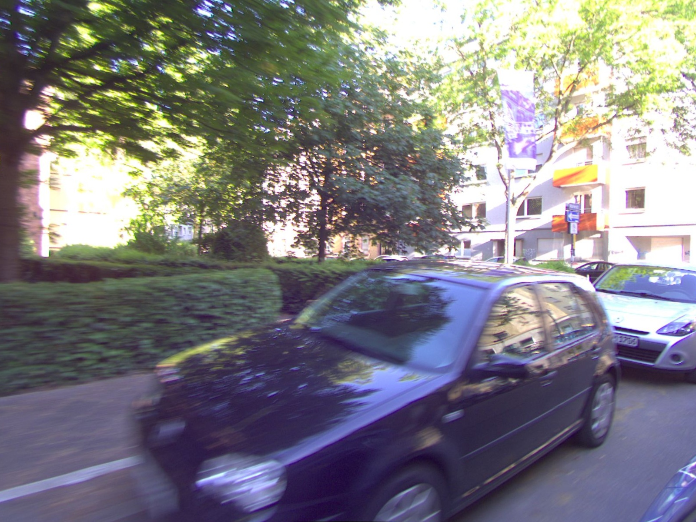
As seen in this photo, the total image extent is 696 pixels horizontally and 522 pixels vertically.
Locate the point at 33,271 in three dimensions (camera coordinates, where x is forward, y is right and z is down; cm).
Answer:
(1159, -849, 27)

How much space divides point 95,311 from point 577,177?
27.6 metres

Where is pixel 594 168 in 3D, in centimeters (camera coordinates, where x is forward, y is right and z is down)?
(2527, 1440, -521)

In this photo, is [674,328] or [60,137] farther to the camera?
[60,137]

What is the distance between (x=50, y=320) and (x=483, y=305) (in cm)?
408

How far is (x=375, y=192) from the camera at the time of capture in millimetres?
10863

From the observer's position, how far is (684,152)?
75.7 ft

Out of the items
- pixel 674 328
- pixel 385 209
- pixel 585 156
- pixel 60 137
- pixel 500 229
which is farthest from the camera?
pixel 500 229

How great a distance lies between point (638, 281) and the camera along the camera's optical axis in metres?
7.40

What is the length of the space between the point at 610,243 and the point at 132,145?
2656 centimetres

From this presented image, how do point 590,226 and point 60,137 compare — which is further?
point 590,226

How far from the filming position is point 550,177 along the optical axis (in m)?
28.4

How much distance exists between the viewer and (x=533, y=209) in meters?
33.8

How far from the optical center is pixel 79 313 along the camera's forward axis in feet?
13.9

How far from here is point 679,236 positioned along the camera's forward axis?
24936 mm

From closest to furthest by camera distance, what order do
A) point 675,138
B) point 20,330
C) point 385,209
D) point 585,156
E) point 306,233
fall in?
point 20,330 → point 385,209 → point 306,233 → point 675,138 → point 585,156

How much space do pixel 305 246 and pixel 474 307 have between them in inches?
617

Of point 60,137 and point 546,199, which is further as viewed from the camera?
point 546,199

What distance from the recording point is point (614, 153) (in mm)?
25531

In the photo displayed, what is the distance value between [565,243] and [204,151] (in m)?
26.0

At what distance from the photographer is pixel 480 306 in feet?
13.6

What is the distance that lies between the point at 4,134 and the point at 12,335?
3113 millimetres

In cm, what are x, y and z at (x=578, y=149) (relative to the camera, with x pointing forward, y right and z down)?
(2716, 1447, -672)
